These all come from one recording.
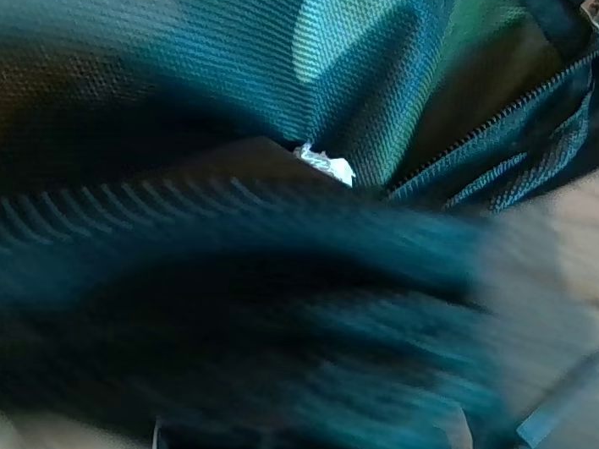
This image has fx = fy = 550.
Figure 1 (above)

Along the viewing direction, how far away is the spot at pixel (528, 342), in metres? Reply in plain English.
It's roughly 0.487 meters from the lens.
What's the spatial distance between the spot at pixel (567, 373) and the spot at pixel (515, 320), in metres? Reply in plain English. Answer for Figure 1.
Somewhere around 0.068 meters.
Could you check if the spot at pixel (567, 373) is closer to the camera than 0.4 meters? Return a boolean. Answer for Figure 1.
false
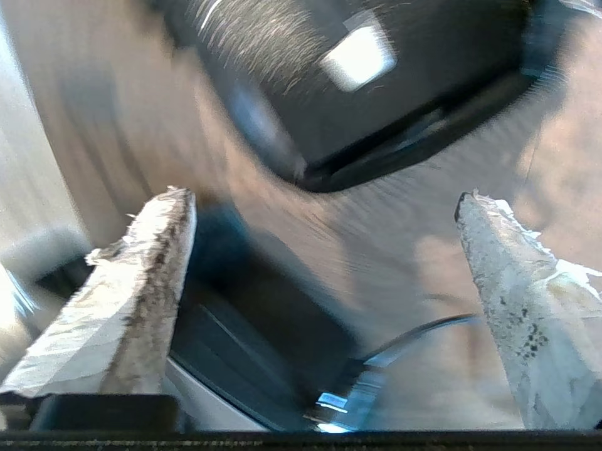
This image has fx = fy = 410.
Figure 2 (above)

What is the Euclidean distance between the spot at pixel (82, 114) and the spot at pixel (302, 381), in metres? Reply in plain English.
It comes to 0.492 meters.
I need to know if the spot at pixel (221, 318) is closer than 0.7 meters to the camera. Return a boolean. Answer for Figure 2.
true
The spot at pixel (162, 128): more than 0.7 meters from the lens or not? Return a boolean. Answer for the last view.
false
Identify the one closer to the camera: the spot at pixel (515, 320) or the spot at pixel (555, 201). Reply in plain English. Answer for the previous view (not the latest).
Closer: the spot at pixel (555, 201)
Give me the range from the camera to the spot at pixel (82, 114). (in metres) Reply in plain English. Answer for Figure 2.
I'd say 0.590 meters.
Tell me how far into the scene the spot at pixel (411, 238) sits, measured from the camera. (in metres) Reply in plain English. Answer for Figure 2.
Estimated at 0.439 meters.
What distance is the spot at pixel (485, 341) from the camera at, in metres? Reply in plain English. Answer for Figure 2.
I'd estimate 0.466 meters.
